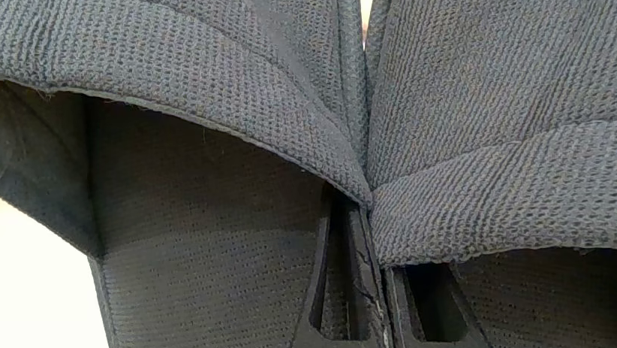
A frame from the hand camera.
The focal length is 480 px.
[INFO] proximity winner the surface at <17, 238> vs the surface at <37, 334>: The surface at <37, 334>.
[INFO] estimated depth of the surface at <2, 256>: 0.872 m.
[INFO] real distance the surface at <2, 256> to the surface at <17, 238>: 0.042 m.
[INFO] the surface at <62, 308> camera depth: 0.811 m.
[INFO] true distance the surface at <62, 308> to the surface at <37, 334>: 0.054 m.
